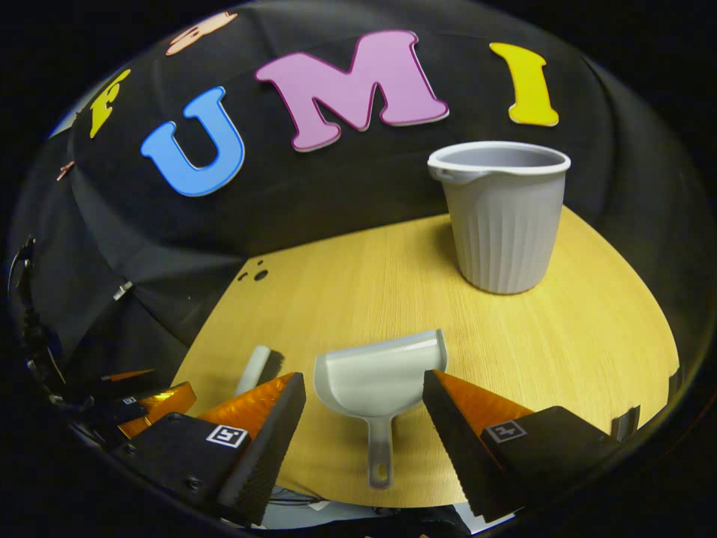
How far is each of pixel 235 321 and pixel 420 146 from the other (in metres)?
0.681

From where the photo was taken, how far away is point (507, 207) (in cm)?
26.8

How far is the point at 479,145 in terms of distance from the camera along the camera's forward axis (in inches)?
14.53

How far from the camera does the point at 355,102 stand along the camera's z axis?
385mm

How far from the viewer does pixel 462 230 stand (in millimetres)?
363

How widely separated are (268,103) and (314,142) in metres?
0.158

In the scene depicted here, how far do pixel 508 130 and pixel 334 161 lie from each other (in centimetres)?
45.5

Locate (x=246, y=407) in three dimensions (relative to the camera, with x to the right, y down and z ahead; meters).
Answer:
(-0.058, 0.080, 0.094)

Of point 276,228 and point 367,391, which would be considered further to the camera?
point 276,228

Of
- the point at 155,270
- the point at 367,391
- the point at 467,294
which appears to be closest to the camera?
the point at 367,391

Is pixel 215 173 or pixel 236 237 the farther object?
pixel 236 237

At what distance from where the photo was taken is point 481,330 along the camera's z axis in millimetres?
340

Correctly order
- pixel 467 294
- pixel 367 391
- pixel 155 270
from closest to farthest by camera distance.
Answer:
pixel 367 391
pixel 467 294
pixel 155 270

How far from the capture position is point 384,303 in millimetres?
465

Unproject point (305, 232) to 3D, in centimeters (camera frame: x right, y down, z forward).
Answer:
(-15.8, -12.6, 69.6)

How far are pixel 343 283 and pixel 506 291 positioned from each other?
0.353m

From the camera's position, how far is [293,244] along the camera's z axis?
2.467 feet

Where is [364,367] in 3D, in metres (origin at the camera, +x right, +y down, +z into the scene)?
(0.008, 0.170, 0.337)

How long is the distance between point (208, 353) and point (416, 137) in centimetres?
77.8

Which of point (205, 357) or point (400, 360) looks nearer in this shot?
point (400, 360)

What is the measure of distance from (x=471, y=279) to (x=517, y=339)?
0.157m

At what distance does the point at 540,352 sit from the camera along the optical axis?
10.30 inches

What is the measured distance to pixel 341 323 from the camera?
0.453 meters
